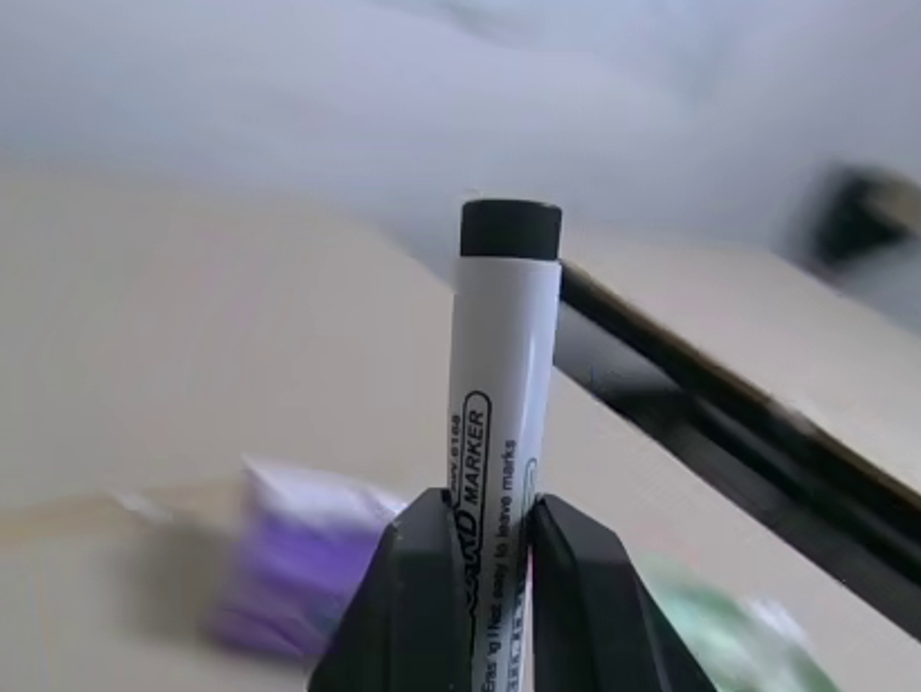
Taking its longest dimension, the black cap measures about 13 millimeters.
The marker at pixel (x=508, y=270) lies at a distance from the black cap at pixel (x=497, y=228) of about 6 millimeters.
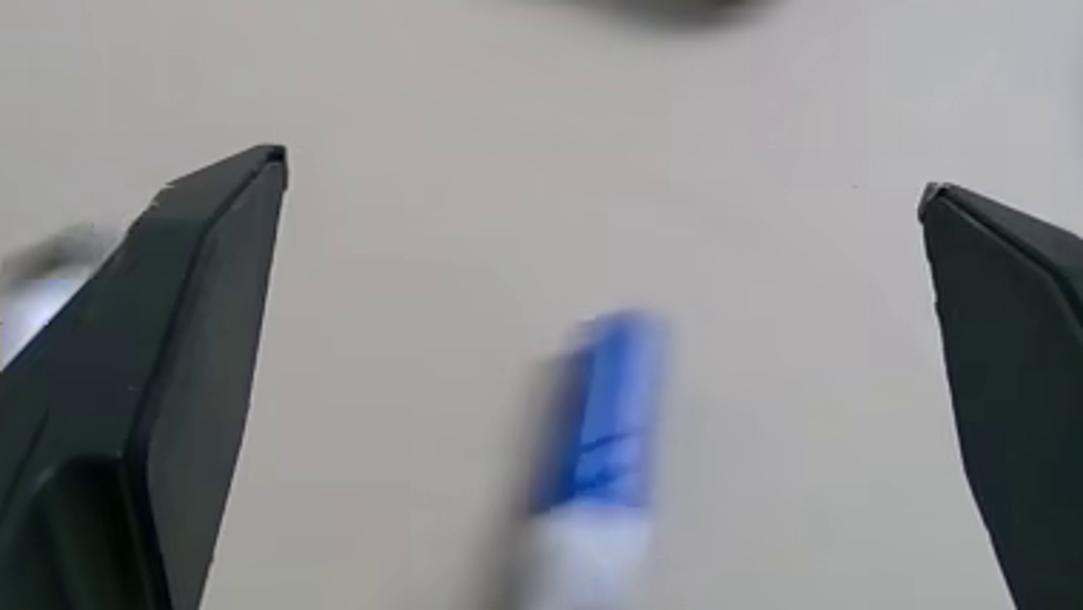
Taking its longest dimension, the blue cap measures about 33 millimeters.
The blue-capped marker at pixel (x=591, y=514) lies at a distance from the blue cap at pixel (x=614, y=377) of about 24 millimeters.
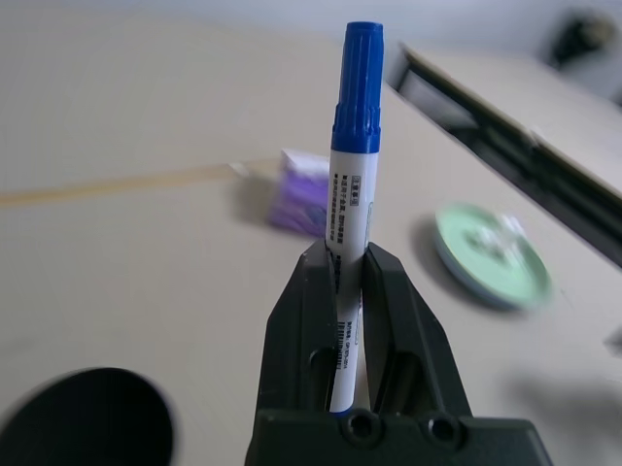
The marker at pixel (x=355, y=146) lies at a distance from the blue cap at pixel (x=357, y=114) of about 9 millimeters.
